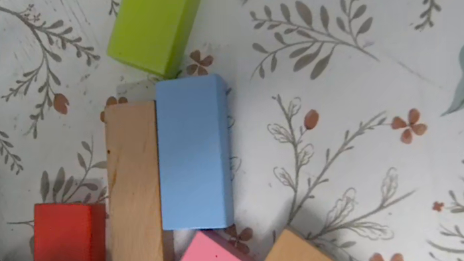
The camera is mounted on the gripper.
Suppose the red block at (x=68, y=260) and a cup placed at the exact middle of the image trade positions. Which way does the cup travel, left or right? Left
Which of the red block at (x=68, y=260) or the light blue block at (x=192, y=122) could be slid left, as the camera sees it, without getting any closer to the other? The red block
